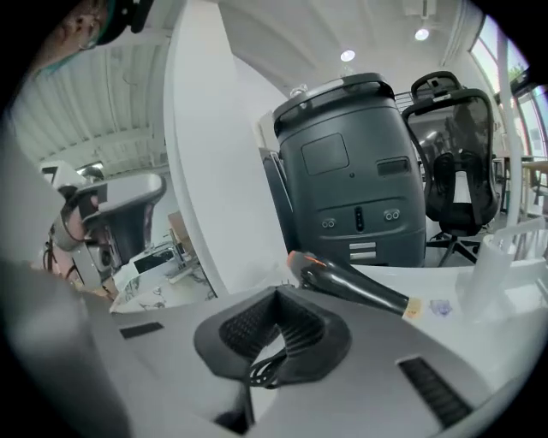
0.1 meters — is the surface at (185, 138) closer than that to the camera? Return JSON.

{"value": false}

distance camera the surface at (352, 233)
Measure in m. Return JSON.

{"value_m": 0.445}

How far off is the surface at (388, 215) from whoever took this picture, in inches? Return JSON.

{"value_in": 14.5}

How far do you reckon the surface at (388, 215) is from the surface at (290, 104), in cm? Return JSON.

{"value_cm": 51.2}

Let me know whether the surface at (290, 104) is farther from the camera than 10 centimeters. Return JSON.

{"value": true}

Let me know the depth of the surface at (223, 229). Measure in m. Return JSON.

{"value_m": 0.303}

